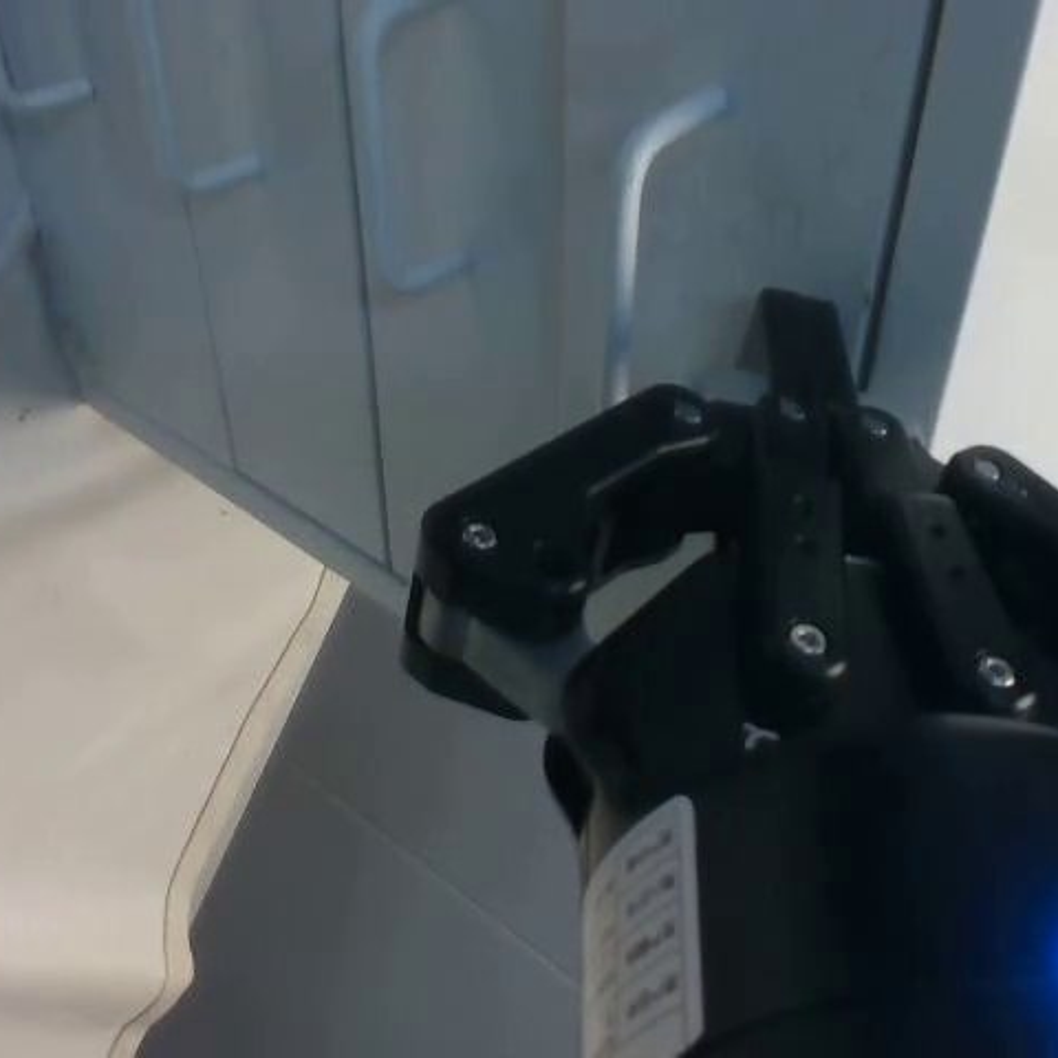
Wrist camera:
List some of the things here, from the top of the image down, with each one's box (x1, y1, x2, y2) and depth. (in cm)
1. gray cabinet: [560, 0, 930, 414]; 24.8 cm
2. gray cabinet: [344, 0, 562, 575]; 29.1 cm

